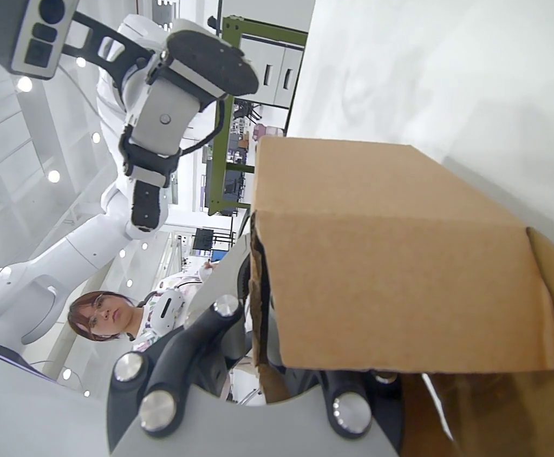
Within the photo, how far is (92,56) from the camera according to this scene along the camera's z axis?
8.00 inches

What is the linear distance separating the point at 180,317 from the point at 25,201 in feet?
15.655

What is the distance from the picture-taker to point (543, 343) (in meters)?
0.062

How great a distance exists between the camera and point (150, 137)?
0.199 metres

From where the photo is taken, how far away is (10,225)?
3.619 metres

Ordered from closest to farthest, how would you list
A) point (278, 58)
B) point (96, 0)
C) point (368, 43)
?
point (368, 43)
point (278, 58)
point (96, 0)

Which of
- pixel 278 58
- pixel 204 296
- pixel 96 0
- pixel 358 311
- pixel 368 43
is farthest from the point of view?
pixel 96 0

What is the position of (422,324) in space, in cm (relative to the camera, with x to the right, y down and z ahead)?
(3.7, 2.4, 6.5)

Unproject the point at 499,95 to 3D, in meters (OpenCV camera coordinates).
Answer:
(0.099, -0.059, 0.108)

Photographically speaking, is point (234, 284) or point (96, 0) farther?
point (96, 0)

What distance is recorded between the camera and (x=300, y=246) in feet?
0.232

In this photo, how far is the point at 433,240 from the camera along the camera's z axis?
0.239 feet

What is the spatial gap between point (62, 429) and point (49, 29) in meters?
0.464

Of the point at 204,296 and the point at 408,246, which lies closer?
the point at 408,246

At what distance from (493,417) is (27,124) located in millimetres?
5705

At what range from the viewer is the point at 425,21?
0.503 feet

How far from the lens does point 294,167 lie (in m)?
0.105

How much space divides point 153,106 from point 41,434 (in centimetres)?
43.7

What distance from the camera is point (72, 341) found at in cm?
401.8

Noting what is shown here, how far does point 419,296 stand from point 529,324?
31mm

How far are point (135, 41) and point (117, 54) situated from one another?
0.107ft

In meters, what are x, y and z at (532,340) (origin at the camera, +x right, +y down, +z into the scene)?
(0.067, 0.029, 0.062)

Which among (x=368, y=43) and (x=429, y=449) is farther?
(x=368, y=43)
